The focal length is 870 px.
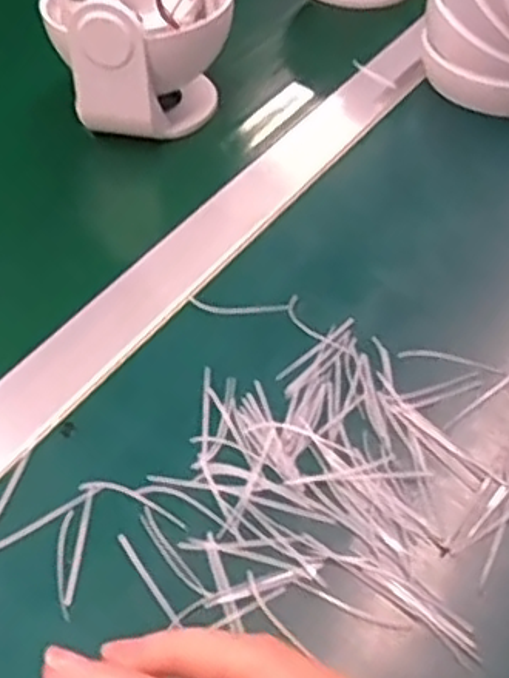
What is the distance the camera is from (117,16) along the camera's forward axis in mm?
487

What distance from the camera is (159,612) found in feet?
1.084

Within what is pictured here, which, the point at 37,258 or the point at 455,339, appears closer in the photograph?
the point at 455,339

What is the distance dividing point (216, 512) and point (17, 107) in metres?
0.685

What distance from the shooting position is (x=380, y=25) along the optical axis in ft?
2.363

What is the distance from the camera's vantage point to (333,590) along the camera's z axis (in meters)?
0.338

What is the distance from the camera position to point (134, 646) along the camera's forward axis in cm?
22.9

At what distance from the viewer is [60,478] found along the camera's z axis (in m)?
0.373

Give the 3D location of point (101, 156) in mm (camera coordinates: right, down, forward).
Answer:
(-100, -119, 569)

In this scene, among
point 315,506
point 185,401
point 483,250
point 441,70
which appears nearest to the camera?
point 315,506

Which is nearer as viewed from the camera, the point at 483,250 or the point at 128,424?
the point at 128,424

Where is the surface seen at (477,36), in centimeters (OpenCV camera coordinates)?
(13.8, -18.8, 54.5)

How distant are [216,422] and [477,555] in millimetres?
123

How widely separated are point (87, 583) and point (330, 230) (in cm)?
24.7

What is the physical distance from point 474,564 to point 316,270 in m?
0.181

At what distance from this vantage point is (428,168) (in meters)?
0.547

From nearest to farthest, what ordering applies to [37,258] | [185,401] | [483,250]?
1. [185,401]
2. [483,250]
3. [37,258]

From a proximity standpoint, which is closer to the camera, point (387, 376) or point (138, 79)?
point (387, 376)

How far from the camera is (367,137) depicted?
572 mm

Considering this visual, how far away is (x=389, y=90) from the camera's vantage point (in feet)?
2.011

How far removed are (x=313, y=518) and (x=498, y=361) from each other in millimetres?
130

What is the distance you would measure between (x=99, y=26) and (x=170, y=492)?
278 mm

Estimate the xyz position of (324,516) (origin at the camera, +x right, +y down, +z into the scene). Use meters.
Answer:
(0.029, 0.073, 0.361)
